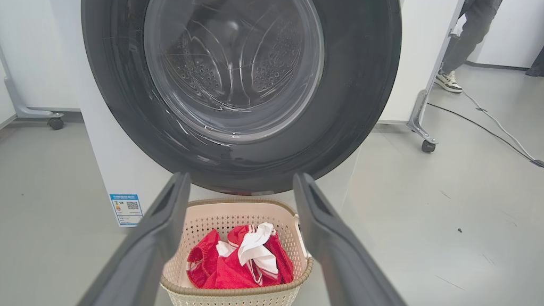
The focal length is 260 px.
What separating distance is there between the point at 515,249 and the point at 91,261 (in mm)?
1098

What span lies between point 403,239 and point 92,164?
3.369 ft

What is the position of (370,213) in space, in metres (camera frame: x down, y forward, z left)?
(0.183, 0.829, -0.294)

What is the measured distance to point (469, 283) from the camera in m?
0.654

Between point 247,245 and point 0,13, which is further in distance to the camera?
point 0,13

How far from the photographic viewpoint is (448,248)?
2.436 ft

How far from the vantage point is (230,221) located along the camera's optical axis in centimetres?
62.3

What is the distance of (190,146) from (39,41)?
1016 millimetres

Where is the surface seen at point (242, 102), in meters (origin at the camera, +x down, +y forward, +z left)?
(-0.100, 0.529, 0.060)

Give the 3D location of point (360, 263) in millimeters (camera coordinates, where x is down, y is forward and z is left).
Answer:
(27, 68, -21)

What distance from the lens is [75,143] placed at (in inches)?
39.52

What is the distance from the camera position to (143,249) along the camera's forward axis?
68mm

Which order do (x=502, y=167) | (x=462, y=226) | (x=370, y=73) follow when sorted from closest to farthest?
1. (x=370, y=73)
2. (x=462, y=226)
3. (x=502, y=167)

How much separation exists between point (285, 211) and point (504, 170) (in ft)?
3.445

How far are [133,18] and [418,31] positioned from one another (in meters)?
1.054

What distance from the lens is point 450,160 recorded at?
3.781 feet

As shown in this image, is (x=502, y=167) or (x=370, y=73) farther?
(x=502, y=167)

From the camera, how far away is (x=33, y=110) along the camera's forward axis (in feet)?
3.649

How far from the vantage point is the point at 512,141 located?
1364mm

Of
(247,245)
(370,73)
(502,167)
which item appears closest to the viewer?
(370,73)

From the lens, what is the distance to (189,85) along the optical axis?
507 millimetres

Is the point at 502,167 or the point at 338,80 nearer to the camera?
the point at 338,80

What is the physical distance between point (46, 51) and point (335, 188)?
1243 mm
